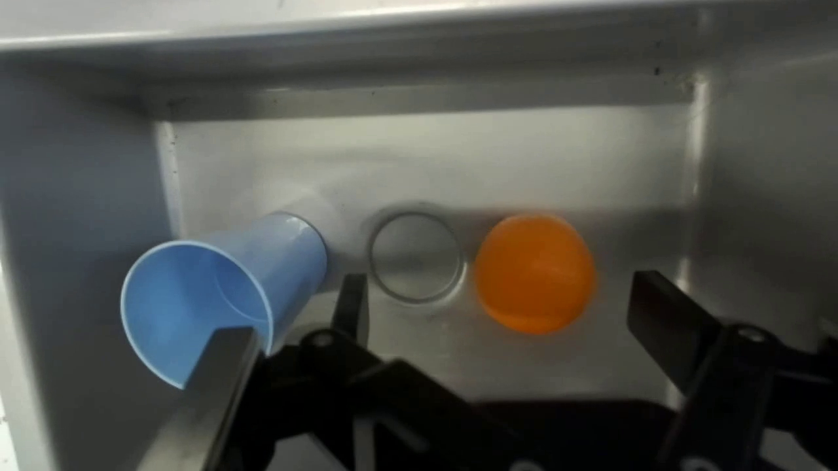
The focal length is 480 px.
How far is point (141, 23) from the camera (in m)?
0.117
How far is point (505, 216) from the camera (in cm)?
18.4
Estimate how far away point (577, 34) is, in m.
0.130
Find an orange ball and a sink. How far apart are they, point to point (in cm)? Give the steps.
Orange ball: pixel (535, 273), depth ≈ 14.8 cm
Sink: pixel (419, 148), depth ≈ 18.4 cm
Offset in the image plane ≈ 5.8 cm
Depth offset = 18.4 - 14.8 = 3.6 cm
Total distance = sqrt(offset in the image plane^2 + depth offset^2) = sqrt(5.8^2 + 3.6^2) = 6.8 cm
